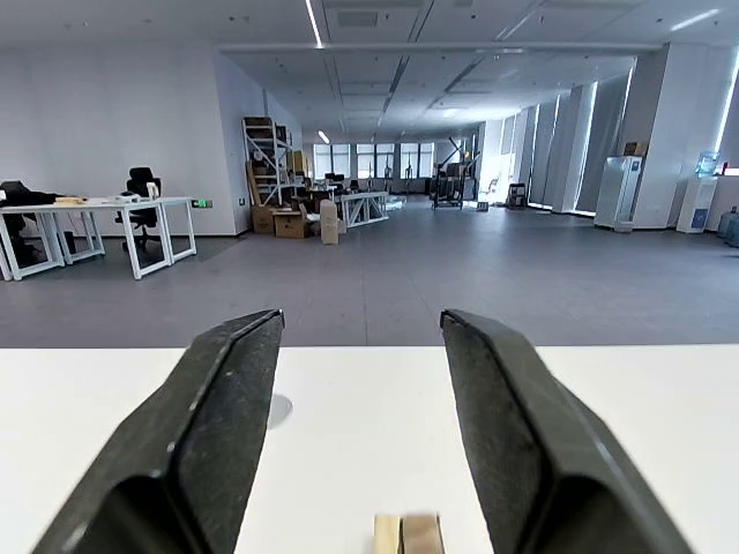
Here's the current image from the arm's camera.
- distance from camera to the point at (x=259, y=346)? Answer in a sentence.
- The camera is 8.2 cm from the point at (x=259, y=346).
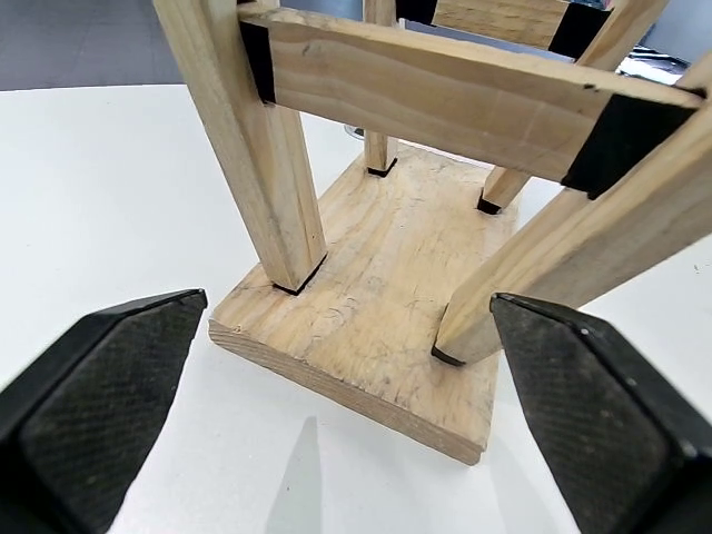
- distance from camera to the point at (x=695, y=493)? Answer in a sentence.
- The camera is 9.6 cm from the point at (x=695, y=493).
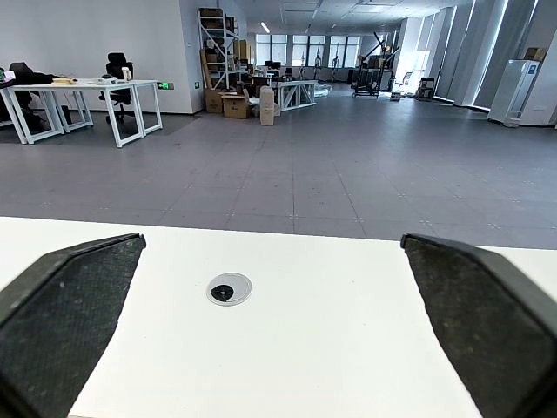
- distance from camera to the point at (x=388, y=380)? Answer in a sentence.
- The camera is 24.8 cm from the point at (x=388, y=380).
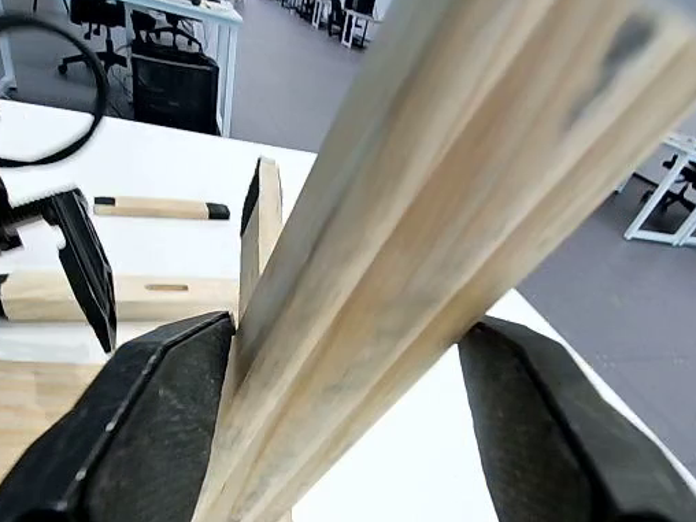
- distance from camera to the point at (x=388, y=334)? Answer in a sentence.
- The camera is 7.6 cm from the point at (x=388, y=334).
